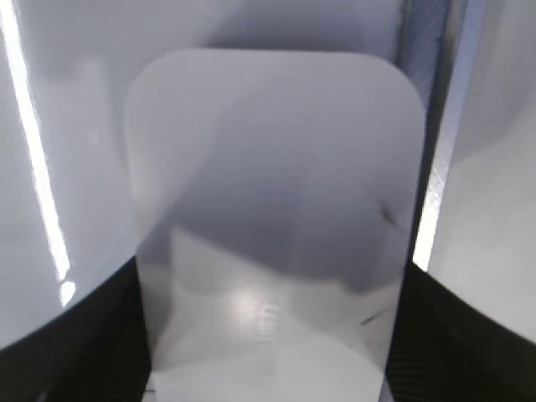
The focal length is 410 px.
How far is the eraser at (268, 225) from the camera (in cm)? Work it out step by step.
True size ≈ 6.1 cm
Opposite edges: (138, 225), (410, 225)
Size in pixels = 410 - 138 = 272 px
Depth = focal length * true size / size in pixels = 410 * 6.1 / 272 = 9.2 cm
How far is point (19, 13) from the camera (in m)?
0.105
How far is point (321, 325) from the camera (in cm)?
9.8
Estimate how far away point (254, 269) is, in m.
0.094
